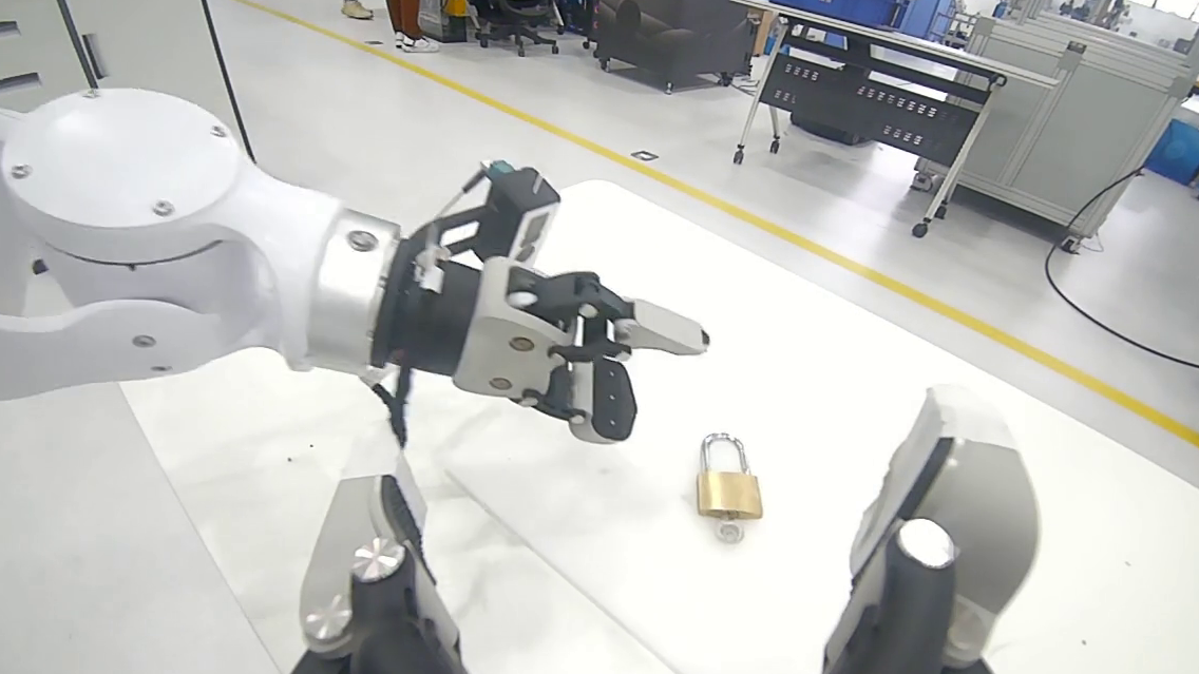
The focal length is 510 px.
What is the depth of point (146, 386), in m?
0.39
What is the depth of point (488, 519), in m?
0.34
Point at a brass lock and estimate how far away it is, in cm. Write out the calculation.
Position in the image: (729, 496)
Opposite edges: (696, 491), (758, 483)
Apparent span = sqrt((758 - 696)**2 + (491 - 483)**2) = 63 px
Real span ~ 4.6 cm
Depth = focal length * real span / apparent span = 510 * 4.6 / 63 = 37.2 cm
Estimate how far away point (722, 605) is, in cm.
31.7
